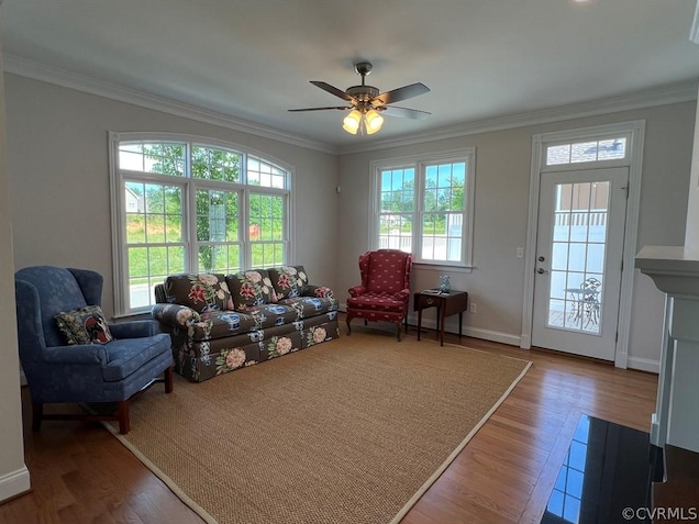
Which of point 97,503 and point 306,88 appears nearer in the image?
point 97,503

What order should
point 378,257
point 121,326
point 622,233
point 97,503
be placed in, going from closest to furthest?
point 97,503 < point 121,326 < point 622,233 < point 378,257

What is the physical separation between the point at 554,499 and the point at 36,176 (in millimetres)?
4066

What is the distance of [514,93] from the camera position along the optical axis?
11.5 feet

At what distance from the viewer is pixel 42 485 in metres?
1.92

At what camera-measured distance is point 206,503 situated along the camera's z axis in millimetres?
1808

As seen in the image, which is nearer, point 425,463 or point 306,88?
point 425,463

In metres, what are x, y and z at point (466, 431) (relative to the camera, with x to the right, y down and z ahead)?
(0.79, 1.14, 2.49)

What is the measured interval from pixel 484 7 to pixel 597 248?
9.17 feet

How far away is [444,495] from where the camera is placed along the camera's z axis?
6.22 ft

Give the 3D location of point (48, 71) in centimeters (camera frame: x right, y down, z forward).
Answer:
(-252, -159, 308)

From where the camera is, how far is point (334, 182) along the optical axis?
5924 millimetres

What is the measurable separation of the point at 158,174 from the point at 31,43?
1.40m

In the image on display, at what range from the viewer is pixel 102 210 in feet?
11.5

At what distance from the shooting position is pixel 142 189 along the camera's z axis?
150 inches

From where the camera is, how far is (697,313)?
3.01ft

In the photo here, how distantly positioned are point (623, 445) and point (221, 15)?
9.97ft

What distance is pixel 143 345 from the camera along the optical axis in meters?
2.64

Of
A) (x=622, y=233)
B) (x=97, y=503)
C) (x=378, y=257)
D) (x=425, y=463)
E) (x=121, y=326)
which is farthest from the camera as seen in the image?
(x=378, y=257)

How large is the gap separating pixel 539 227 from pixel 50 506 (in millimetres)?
4561

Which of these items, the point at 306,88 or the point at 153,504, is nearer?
the point at 153,504

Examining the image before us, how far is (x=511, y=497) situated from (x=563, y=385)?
173 centimetres

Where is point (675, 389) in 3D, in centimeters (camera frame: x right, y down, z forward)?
(90, 35, 101)
